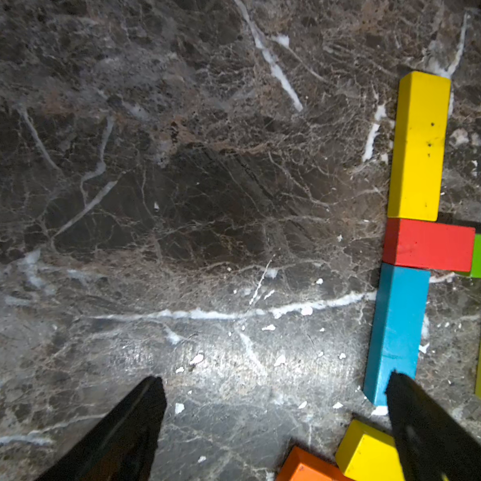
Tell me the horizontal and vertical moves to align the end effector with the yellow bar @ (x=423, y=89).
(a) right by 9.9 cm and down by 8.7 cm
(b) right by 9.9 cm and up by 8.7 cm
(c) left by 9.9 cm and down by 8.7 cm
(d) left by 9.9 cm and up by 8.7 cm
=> b
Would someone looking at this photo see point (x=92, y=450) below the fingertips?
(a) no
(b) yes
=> b
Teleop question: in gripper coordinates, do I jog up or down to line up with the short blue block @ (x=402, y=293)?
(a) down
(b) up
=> a
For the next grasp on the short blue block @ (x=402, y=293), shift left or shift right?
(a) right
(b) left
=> a
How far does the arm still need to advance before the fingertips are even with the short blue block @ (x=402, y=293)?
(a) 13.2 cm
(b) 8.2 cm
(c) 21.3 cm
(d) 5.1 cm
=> b
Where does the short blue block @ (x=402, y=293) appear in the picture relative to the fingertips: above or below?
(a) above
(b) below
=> a
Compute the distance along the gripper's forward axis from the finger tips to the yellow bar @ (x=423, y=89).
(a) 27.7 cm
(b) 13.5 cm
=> b
